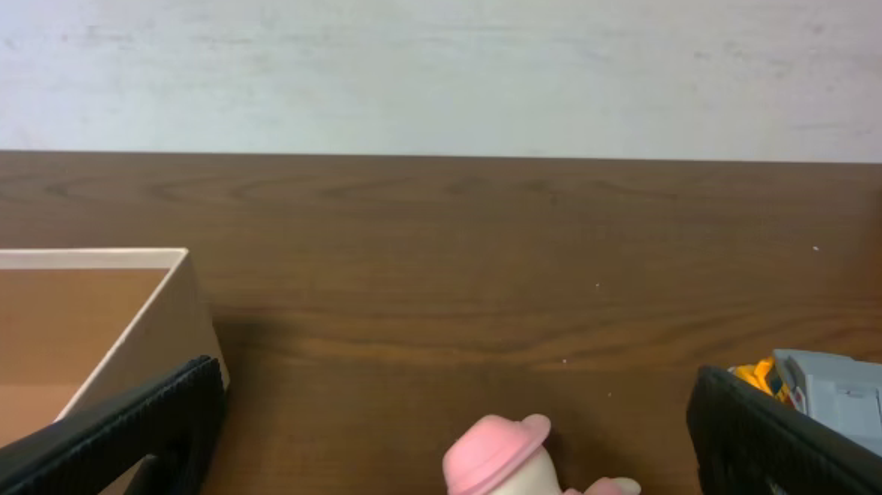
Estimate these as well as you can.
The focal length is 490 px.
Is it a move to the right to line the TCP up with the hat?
yes
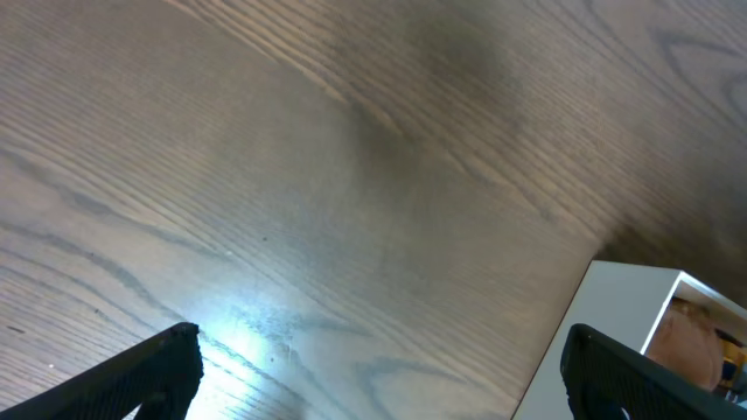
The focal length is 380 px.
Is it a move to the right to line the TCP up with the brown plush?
yes
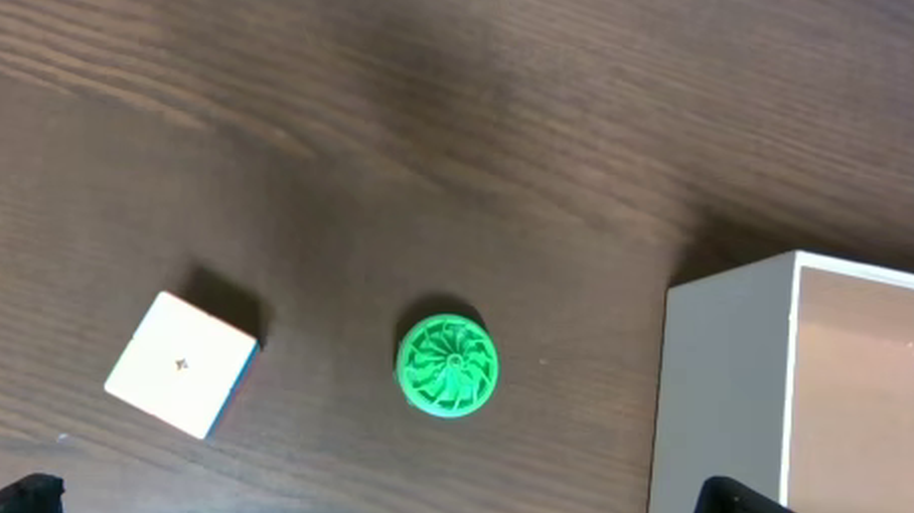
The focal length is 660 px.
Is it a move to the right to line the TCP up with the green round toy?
yes
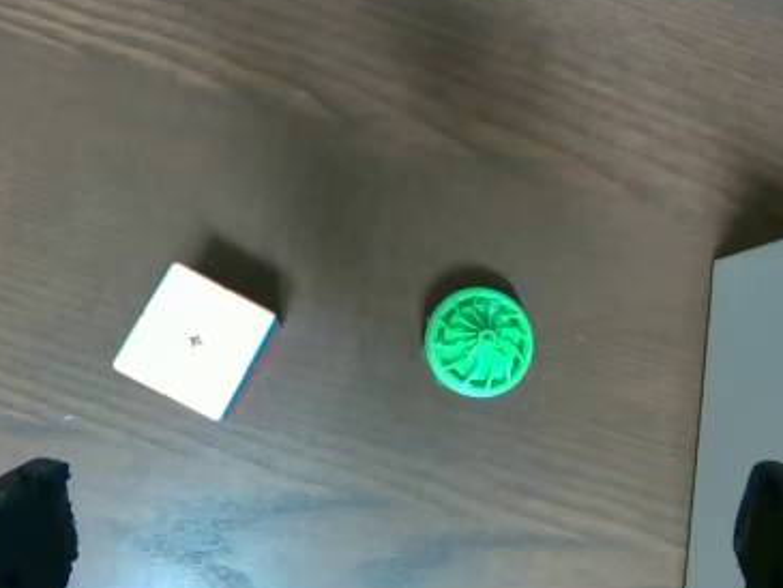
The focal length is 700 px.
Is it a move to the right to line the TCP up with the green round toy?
yes
